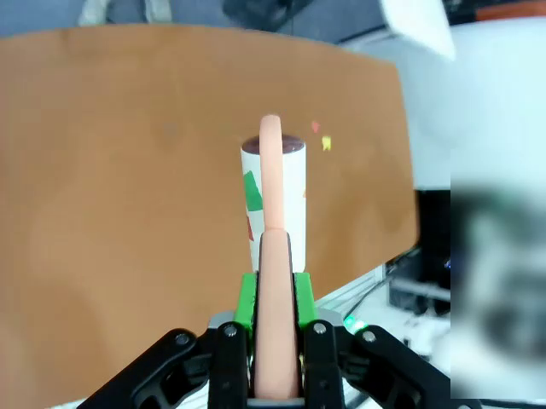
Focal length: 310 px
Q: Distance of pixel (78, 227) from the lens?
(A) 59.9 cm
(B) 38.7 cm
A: (B)
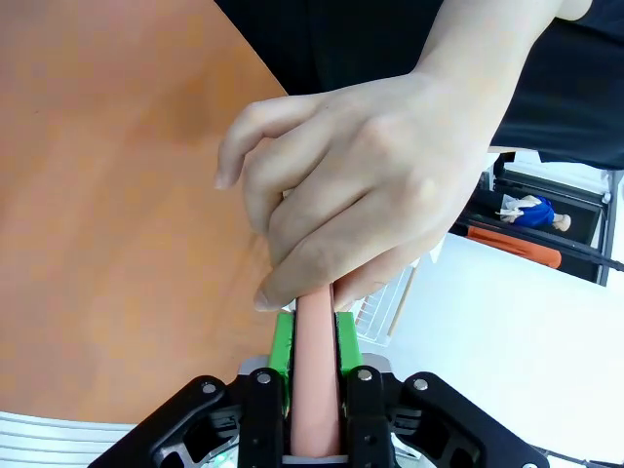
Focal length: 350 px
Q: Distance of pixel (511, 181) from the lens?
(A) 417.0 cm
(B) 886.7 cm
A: (A)
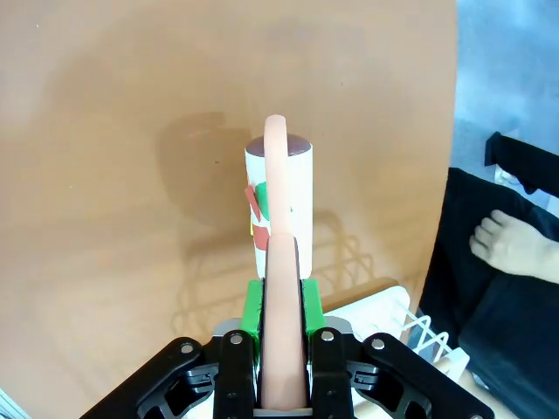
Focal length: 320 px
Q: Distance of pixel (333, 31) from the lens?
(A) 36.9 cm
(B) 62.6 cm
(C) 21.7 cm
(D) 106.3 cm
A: (C)
